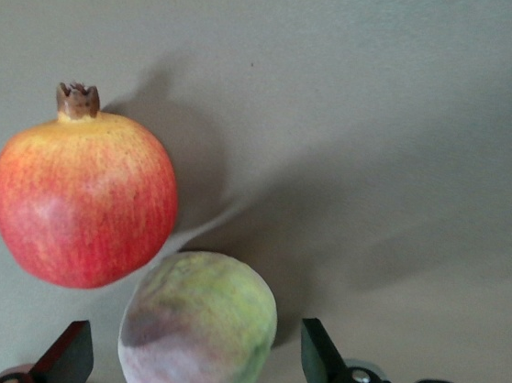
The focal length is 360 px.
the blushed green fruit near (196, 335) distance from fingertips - 1 inch
